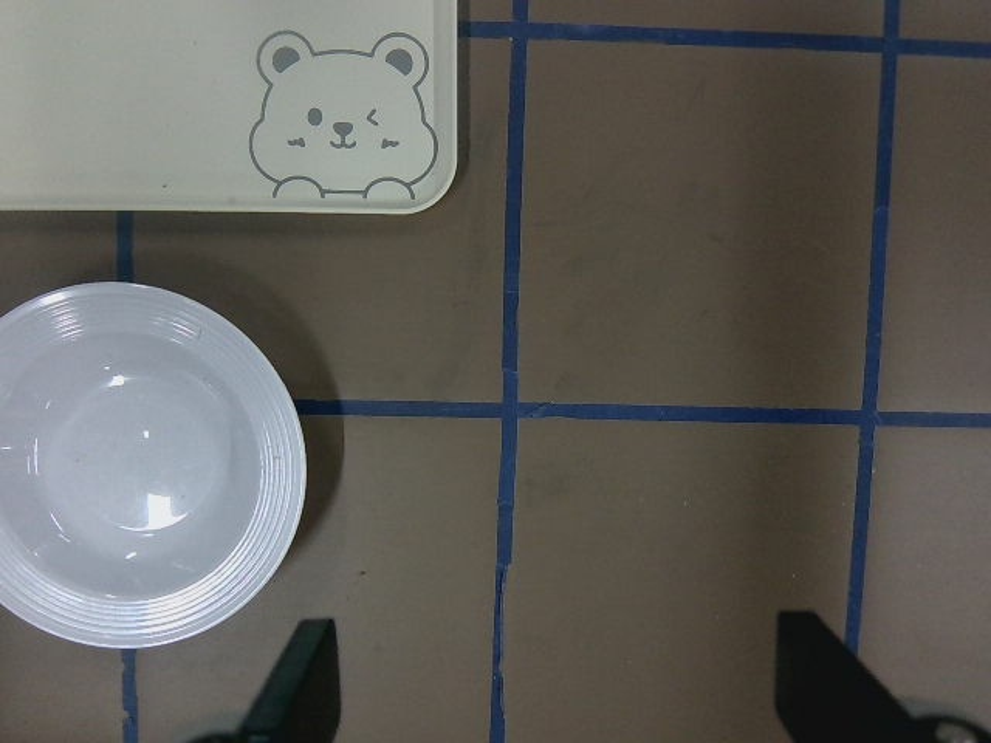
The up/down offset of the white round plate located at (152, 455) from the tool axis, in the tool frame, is 1.2 inches down.
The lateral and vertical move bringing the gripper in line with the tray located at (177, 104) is 8.3 inches to the left and 7.5 inches up.
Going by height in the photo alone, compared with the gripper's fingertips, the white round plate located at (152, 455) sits higher.
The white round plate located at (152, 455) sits 15.0 inches from the gripper's fingertips.
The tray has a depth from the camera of 17.4 inches.
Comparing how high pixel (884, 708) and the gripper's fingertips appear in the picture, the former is lower.
